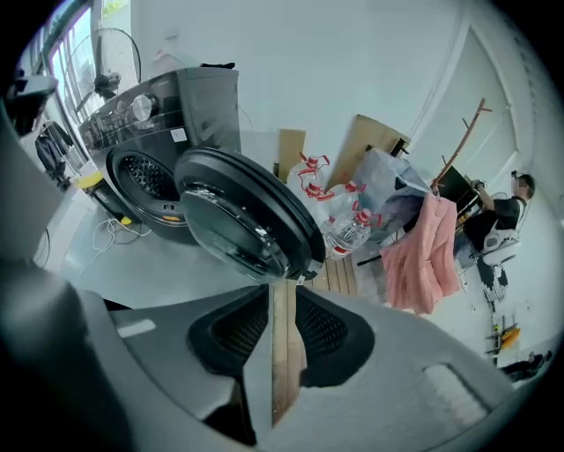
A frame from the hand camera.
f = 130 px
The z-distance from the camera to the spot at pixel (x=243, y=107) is 0.749 metres.
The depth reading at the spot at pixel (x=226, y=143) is 0.536 metres.
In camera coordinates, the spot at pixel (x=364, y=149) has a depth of 0.950 metres.
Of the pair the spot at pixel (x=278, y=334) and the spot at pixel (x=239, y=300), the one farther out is the spot at pixel (x=278, y=334).
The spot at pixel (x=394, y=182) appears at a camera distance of 0.684 metres.
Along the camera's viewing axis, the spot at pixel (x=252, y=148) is 0.842 metres out.
